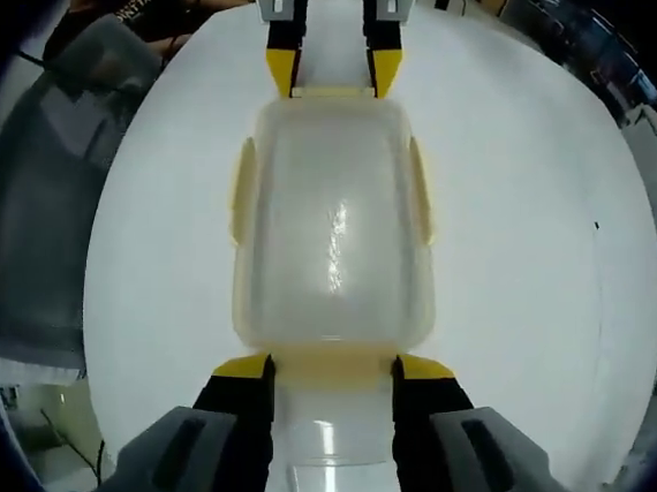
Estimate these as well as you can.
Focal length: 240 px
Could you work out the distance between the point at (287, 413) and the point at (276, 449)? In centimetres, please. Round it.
4
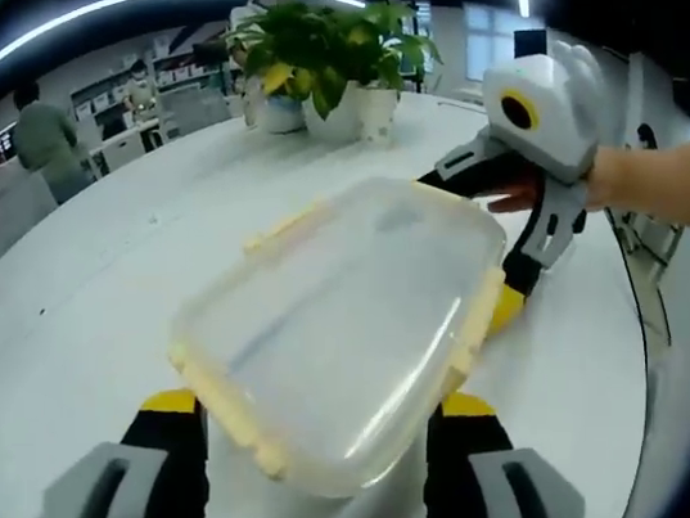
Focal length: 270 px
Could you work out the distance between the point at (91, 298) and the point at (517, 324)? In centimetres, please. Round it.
41
